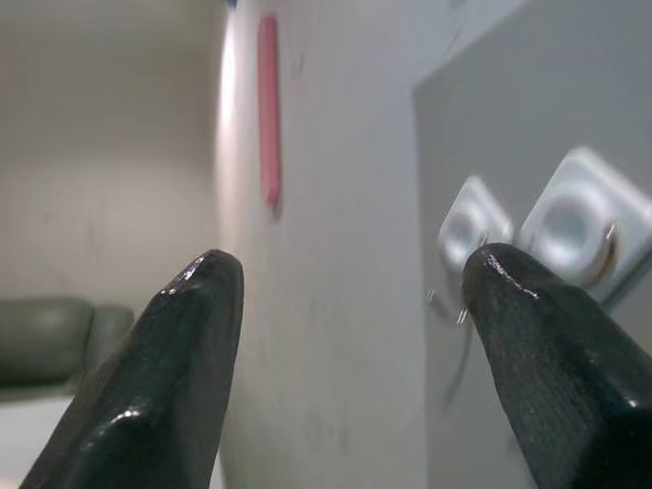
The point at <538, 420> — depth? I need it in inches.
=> The depth is 2.8 inches.
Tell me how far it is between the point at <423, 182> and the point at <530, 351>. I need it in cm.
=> The distance is about 18.2 centimetres.
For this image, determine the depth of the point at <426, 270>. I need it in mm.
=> 238 millimetres or so.
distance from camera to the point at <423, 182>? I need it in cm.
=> The point at <423, 182> sits about 24.5 centimetres away.
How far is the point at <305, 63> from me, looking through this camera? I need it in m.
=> About 0.480 metres.
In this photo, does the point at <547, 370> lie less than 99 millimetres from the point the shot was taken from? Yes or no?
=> yes
